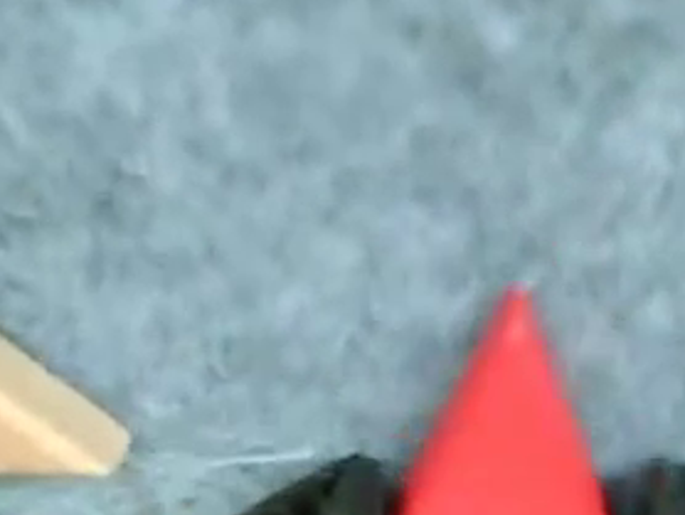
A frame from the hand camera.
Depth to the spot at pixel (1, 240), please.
approximately 111 mm
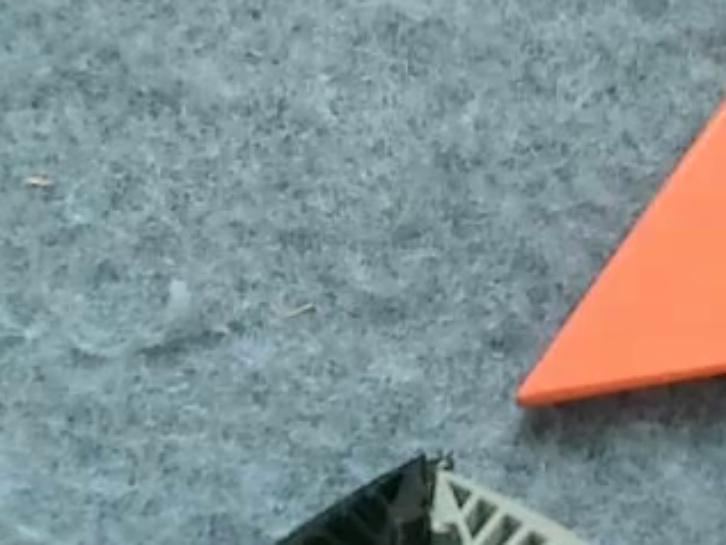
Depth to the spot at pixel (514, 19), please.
approximately 142 mm
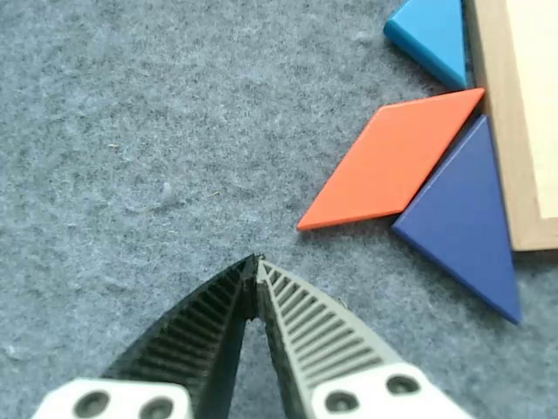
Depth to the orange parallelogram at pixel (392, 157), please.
approximately 125 mm
